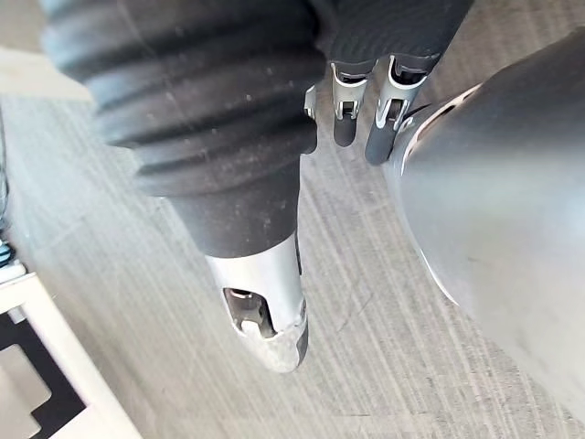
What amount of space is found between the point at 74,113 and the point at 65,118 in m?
0.043

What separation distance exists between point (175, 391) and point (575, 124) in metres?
1.106

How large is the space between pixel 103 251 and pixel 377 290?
32.84 inches

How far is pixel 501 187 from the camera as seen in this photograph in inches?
4.16

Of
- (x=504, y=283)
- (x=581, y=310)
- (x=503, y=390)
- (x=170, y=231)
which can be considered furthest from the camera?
(x=170, y=231)

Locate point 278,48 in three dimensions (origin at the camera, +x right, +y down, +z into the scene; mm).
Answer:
(-1, -34, 51)

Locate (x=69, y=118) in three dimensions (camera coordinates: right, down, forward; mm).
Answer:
(-632, -331, 804)

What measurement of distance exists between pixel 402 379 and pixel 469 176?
0.641m

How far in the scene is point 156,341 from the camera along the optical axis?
2.921ft

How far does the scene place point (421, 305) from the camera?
57.1 centimetres

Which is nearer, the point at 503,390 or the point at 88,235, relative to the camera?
the point at 503,390

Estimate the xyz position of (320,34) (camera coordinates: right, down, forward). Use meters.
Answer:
(0.011, -0.059, 0.083)

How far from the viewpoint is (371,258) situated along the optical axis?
1.913 ft

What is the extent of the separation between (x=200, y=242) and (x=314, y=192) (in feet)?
1.754

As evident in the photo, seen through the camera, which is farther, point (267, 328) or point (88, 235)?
point (88, 235)

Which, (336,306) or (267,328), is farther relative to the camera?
(336,306)

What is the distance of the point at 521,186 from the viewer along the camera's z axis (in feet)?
0.254

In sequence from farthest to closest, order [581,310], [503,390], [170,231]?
[170,231]
[503,390]
[581,310]

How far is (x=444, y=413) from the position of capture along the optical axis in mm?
605

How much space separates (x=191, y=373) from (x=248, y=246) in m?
0.967

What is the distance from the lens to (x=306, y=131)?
0.060 metres

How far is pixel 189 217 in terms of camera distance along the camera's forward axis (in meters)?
0.062

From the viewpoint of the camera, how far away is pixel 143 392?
97.1cm
